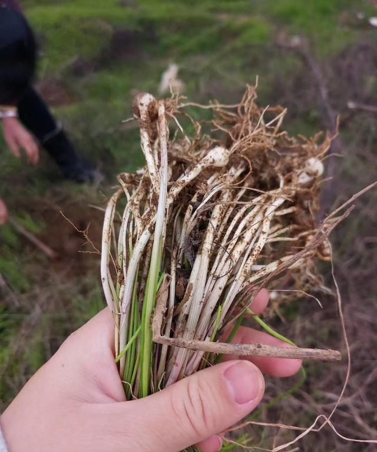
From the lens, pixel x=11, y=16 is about 336 millimeters away.
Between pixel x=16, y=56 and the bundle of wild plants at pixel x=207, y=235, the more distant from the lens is pixel x=16, y=56.
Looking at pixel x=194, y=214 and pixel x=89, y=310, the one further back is pixel x=89, y=310.
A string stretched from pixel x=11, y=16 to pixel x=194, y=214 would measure 201 millimeters.
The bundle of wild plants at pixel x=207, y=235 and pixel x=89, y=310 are 140 millimeters apart.
